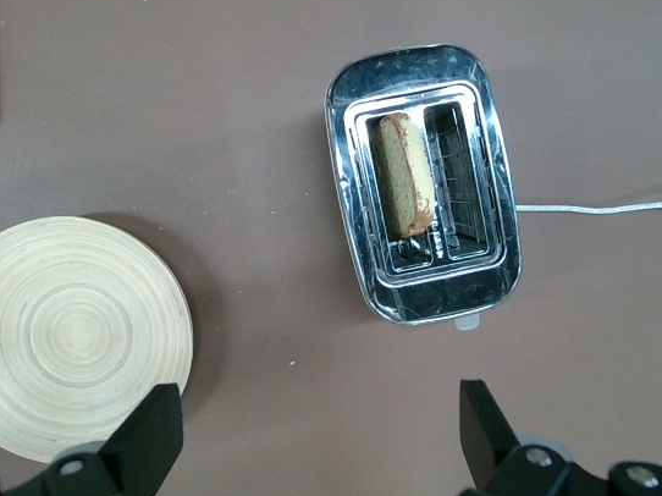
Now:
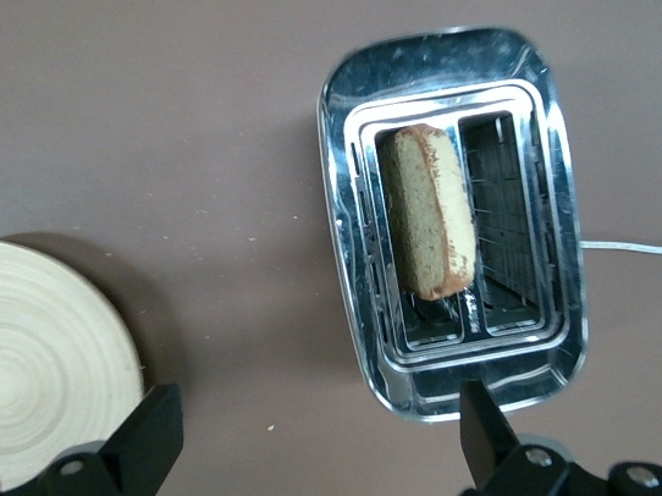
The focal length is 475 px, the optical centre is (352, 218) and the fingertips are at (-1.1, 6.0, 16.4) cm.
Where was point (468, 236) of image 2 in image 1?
[429, 185]
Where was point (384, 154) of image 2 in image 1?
[373, 137]
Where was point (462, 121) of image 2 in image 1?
[428, 111]
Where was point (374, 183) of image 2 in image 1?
[366, 155]
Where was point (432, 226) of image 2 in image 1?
[406, 181]
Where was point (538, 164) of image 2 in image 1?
[480, 138]
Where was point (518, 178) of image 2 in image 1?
[467, 149]
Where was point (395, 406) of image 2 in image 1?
[386, 312]
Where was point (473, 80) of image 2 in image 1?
[432, 81]
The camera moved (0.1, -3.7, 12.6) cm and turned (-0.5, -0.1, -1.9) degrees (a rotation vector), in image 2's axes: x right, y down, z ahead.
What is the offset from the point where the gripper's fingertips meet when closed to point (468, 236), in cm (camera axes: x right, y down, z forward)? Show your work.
Match in image 1: (429, 185)
Lens distortion: small
Corrected for the turn = (429, 185) rotated by (0.5, 0.1, 1.9) degrees = (431, 183)
Parallax in y = 183 - 236 = -53 px
Pixels from centre = 183 - 218 = -35 px
Depth = (focal length · move down - pixels from centre · move ahead) / parallax = (475 · (-3.7) - (-35) · 12.6) / (-53) = (-1757.5 - (-441)) / (-53) = -1316.5 / (-53) = 24.8 cm
Right of the camera = (x - centre x) · depth / focal length = (468 - 352) · 24.8 / 475 = 6.1 cm
Down from the camera = (y - centre y) · depth / focal length = (236 - 218) · 24.8 / 475 = 0.9 cm
From the fingertips = (right, down, depth) - fingertips = (6.1, 0.9, 24.8) - (-1.1, 6.0, 16.4) = (7.2, -5.1, 8.4) cm
Between the fingers? no
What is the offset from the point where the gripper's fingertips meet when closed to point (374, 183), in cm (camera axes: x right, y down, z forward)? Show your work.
Match in image 1: (366, 155)
Lens distortion: small
Corrected for the turn = (366, 155) rotated by (0.5, 0.1, 1.9) degrees = (369, 151)
Parallax in y = 151 - 183 = -32 px
Pixels from centre = 151 - 218 = -67 px
Depth = (focal length · move down - pixels from centre · move ahead) / parallax = (475 · (-3.7) - (-67) · 12.6) / (-32) = (-1757.5 - (-844.2)) / (-32) = -913.3 / (-32) = 28.5 cm
Right of the camera = (x - centre x) · depth / focal length = (374 - 352) · 28.5 / 475 = 1.3 cm
Down from the camera = (y - centre y) · depth / focal length = (183 - 218) · 28.5 / 475 = -2.1 cm
From the fingertips = (right, down, depth) - fingertips = (1.3, -2.1, 28.5) - (-1.1, 6.0, 16.4) = (2.4, -8.1, 12.1) cm
Between the fingers? no
